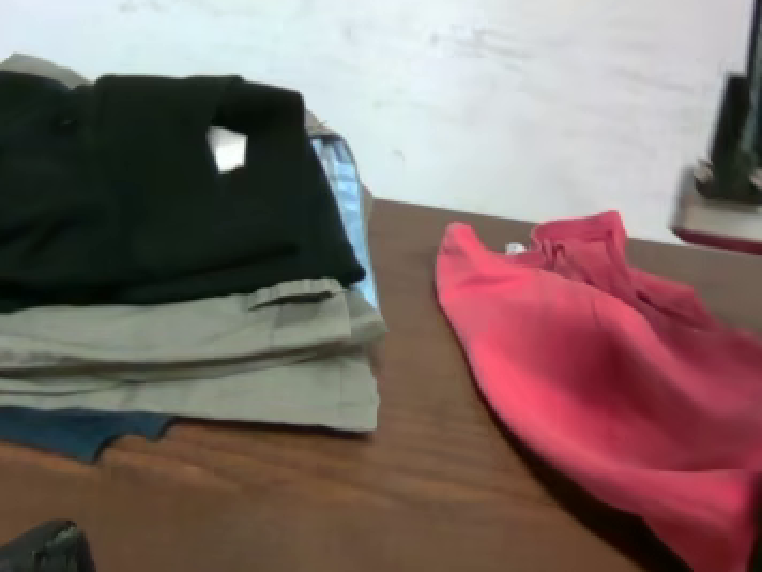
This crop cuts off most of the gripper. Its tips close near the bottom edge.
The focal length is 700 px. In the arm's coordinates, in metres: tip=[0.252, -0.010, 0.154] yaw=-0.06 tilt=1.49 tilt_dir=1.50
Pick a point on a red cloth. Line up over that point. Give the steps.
Red cloth: pixel (636, 390)
Going straight down, the gripper lands: below the picture
Error right in the picture ≈ 0.135 m
Error up in the picture ≈ 0.222 m
Picture right, in the arm's axes = (cos(yaw), sin(yaw)) = (cos(-0.06), sin(-0.06)) = (0.998, -0.060)
Picture up, in the arm's axes = (-sin(yaw), cos(yaw)) = (0.060, 0.998)
Move = error right × picture right + error up × picture up = 0.135 × (0.998, -0.060) + 0.222 × (0.060, 0.998) = (0.148, 0.213) m
Target = tip + move = (0.252, -0.010) + (0.148, 0.213) = (0.400, 0.203) m
Distance to move = √(0.148² + 0.213²) = 0.259 m
Lined up before the move (within 0.02 m)? 0.259 ≥ 0.02, so no
